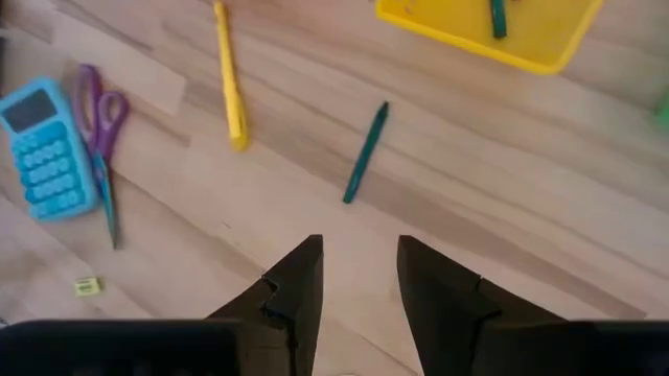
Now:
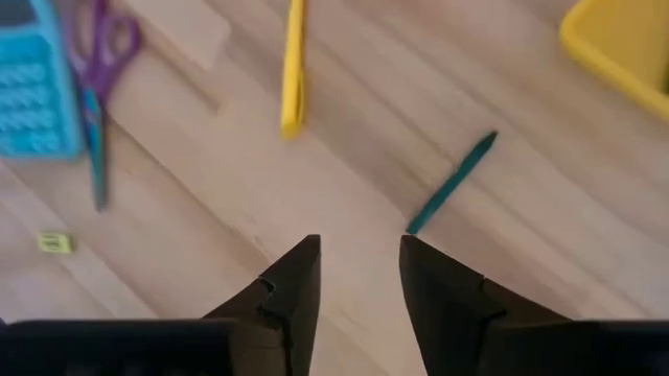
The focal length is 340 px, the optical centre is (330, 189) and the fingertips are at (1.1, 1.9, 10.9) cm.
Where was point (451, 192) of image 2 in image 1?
[369, 159]
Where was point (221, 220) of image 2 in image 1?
[207, 233]
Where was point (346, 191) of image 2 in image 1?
[291, 181]
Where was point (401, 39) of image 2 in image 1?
[300, 52]
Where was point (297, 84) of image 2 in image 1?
[236, 105]
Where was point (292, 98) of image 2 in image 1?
[234, 117]
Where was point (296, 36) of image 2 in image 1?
[229, 71]
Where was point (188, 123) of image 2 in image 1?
[169, 160]
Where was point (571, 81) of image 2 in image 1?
[427, 50]
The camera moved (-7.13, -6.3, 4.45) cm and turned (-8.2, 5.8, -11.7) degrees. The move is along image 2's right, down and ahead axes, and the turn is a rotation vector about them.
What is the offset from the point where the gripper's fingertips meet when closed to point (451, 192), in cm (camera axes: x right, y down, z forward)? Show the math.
Same point in image 1: (369, 159)
Lens distortion: small
With the camera's turn undone = (369, 159) rotated by (8.2, -5.8, 11.7) degrees = (345, 115)
Shift in x = 345 - 451 = -106 px
Pixels from centre = 345 - 330 = 15 px
Depth = (focal length · move right - pixels from centre · move ahead) / shift = (340 · (-7.13) - 15 · 4.45) / (-106) = (-2424.2 - 66.75) / (-106) = -2490.95 / (-106) = 23.5 cm
Right of the camera = (x - centre x) · depth / focal length = (451 - 330) · 23.5 / 340 = 8.4 cm
Down from the camera = (y - centre y) · depth / focal length = (192 - 189) · 23.5 / 340 = 0.2 cm
From the fingertips = (right, down, depth) - fingertips = (8.4, 0.2, 23.5) - (1.1, 1.9, 10.9) = (7.3, -1.7, 12.6) cm
Is that point where the fingertips would close? no
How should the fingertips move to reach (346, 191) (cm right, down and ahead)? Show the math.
Same point in image 1: (291, 181)
Lens distortion: small
With the camera's turn undone = (291, 181) rotated by (8.2, -5.8, 11.7) degrees = (262, 120)
Shift in x = 262 - 346 = -84 px
Pixels from centre = 262 - 330 = -68 px
Depth = (focal length · move right - pixels from centre · move ahead) / shift = (340 · (-7.13) - (-68) · 4.45) / (-84) = (-2424.2 - (-302.6)) / (-84) = -2121.6 / (-84) = 25.3 cm
Right of the camera = (x - centre x) · depth / focal length = (346 - 330) · 25.3 / 340 = 1.2 cm
Down from the camera = (y - centre y) · depth / focal length = (191 - 189) · 25.3 / 340 = 0.1 cm
From the fingertips = (right, down, depth) - fingertips = (1.2, 0.1, 25.3) - (1.1, 1.9, 10.9) = (0.1, -1.8, 14.4) cm
Is that point where the fingertips would close? no
